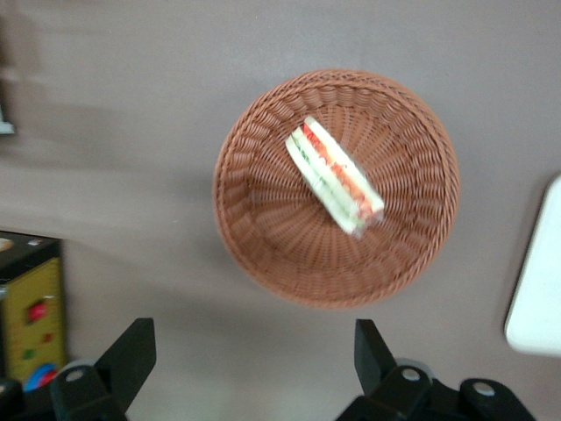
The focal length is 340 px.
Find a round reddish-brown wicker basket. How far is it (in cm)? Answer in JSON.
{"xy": [254, 220], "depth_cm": 46.5}
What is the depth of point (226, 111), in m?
0.440
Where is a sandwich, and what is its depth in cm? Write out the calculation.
Pixel: (334, 175)
Edge pixels: (313, 192), (353, 161)
Apparent size = √((353 - 313)² + (192 - 161)²) = 51 px
Actual size ≈ 5.3 cm
Distance from the camera = focal length · actual size / apparent size = 340 · 5.3 / 51 = 35.3 cm
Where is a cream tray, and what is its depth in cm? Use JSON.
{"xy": [536, 281], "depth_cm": 47.6}
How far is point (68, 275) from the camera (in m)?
0.515
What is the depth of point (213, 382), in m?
0.553
